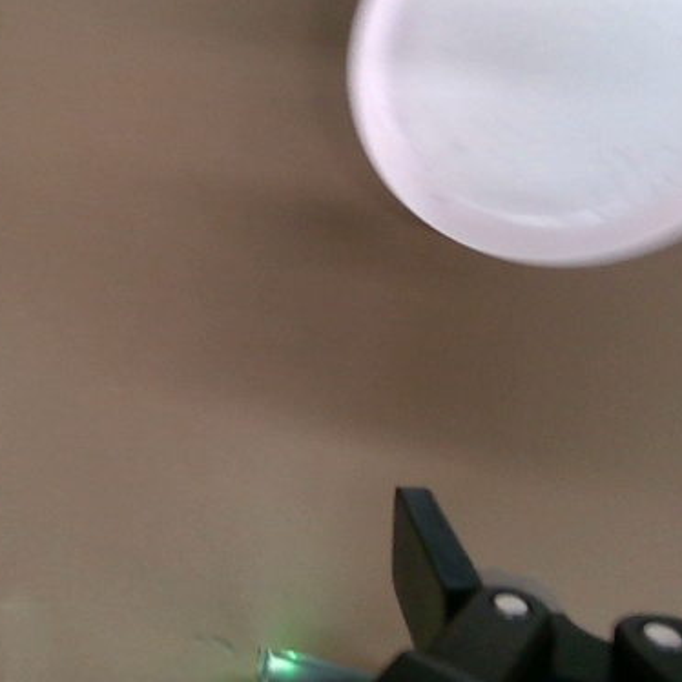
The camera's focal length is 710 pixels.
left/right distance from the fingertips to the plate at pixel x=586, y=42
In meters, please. Estimate: 0.165 meters to the right.
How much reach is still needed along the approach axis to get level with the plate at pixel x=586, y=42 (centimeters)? Around 16.1 centimeters forward.
